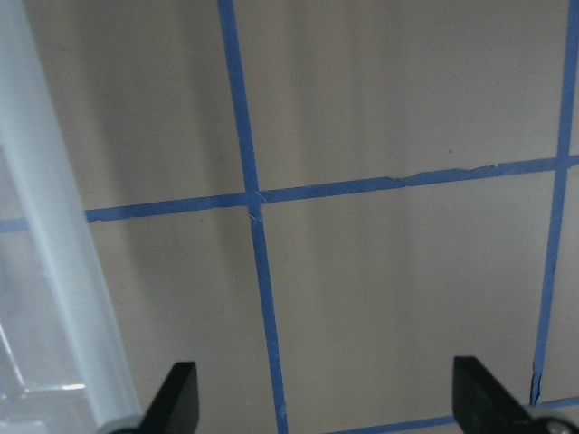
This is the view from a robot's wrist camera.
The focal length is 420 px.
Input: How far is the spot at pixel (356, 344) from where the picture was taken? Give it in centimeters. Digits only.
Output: 36.4
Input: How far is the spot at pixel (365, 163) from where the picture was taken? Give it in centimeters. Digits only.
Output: 31.2
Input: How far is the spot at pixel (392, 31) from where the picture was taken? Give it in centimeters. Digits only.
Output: 28.3
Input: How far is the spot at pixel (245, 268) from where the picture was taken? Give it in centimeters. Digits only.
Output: 33.3
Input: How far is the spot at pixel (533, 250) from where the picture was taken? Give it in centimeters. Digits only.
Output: 34.7
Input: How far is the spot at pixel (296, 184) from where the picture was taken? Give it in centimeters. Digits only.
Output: 31.3
